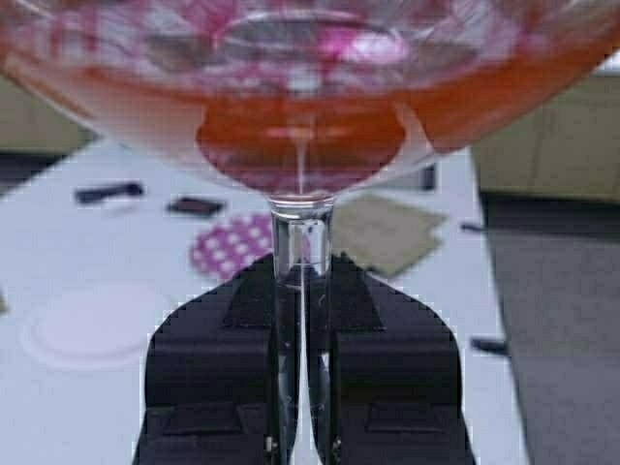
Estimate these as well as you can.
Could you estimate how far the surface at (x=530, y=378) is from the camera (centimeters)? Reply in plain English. The distance from the camera to the surface at (x=530, y=378) is 216.6 centimeters.
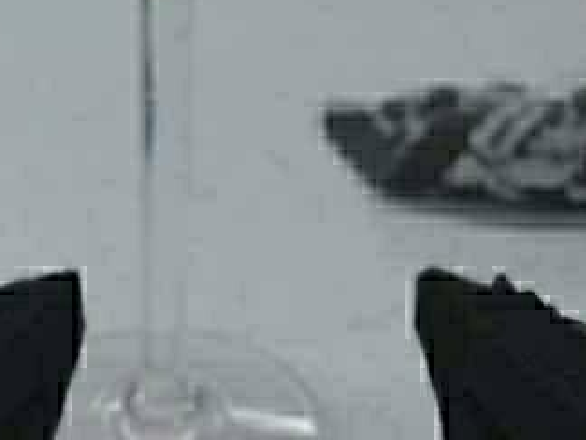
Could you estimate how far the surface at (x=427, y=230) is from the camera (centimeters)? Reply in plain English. The distance from the camera to the surface at (x=427, y=230) is 30.4 centimeters.
